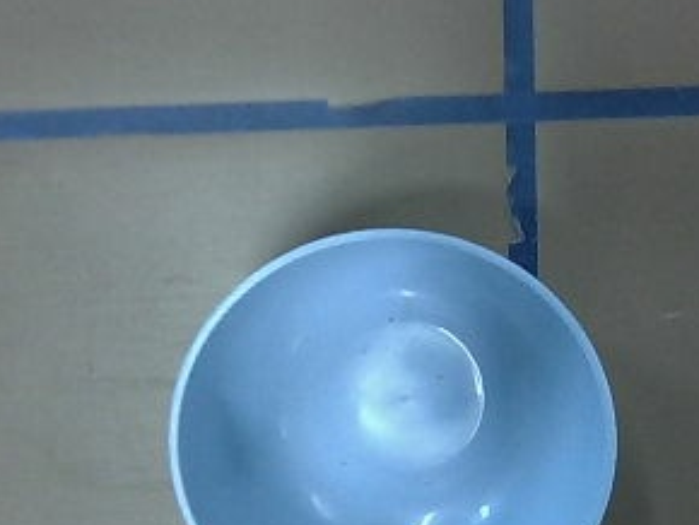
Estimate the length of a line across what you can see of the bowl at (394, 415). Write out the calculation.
True size ≈ 14.0 cm
Opposite edges: (169, 441), (615, 441)
Size in pixels = 615 - 169 = 446 px
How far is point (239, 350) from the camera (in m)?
0.364
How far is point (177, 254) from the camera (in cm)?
38.6
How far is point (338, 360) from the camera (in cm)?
39.0
